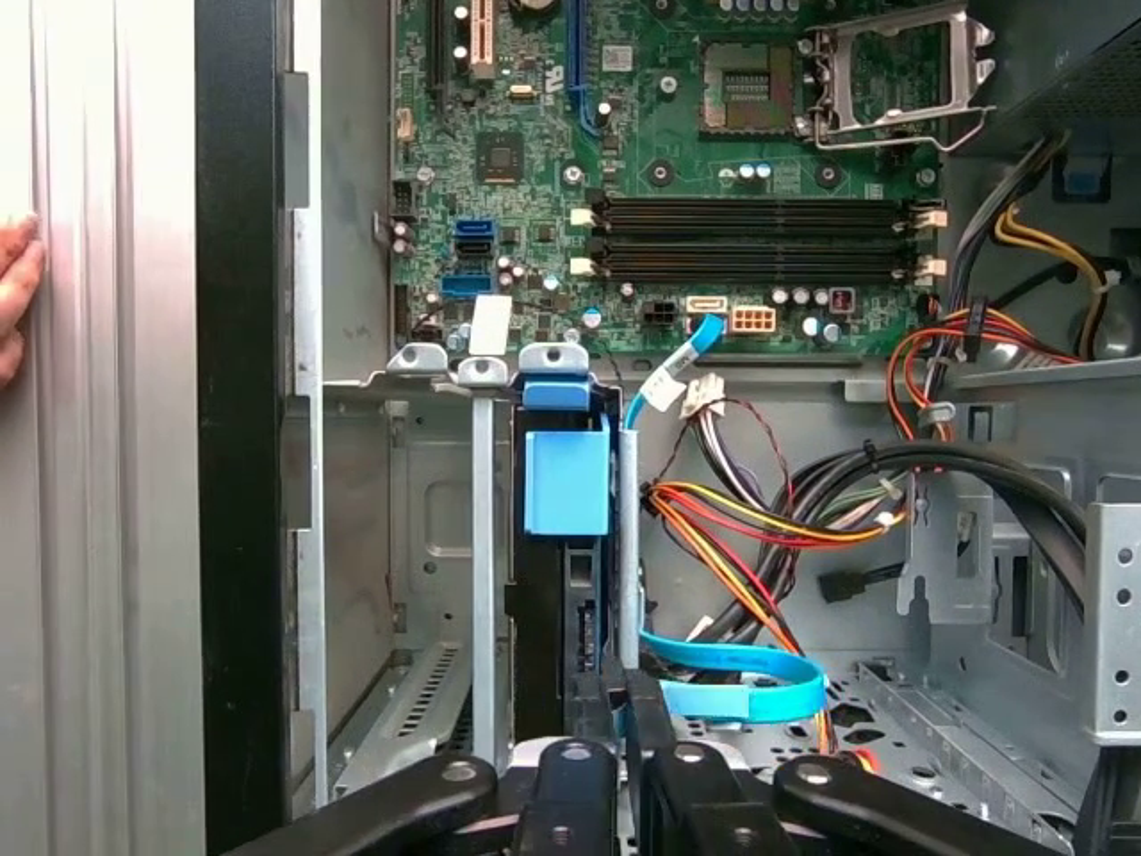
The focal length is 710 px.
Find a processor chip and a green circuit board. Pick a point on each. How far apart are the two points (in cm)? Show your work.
Processor chip: pixel (746, 79), depth ≈ 30.7 cm
Green circuit board: pixel (485, 150), depth ≈ 31.0 cm
Offset in the image plane ≈ 11.9 cm
Depth offset = 31.0 − 30.7 = 0.3 cm
Total distance = √(offset in the image plane² + depth offset²) = √(11.9² + 0.3²) = 11.9 cm
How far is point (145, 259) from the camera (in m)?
0.332
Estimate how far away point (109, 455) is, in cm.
33.5
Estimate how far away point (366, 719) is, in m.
0.235
